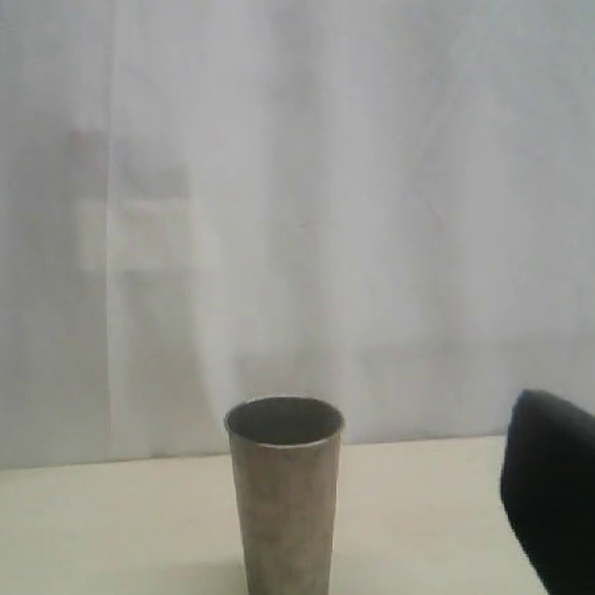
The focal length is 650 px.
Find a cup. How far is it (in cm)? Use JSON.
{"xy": [285, 505], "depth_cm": 45.7}
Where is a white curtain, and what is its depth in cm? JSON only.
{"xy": [335, 211], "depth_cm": 69.0}
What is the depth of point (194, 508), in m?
0.630
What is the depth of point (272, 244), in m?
0.691
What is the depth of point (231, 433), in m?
0.469
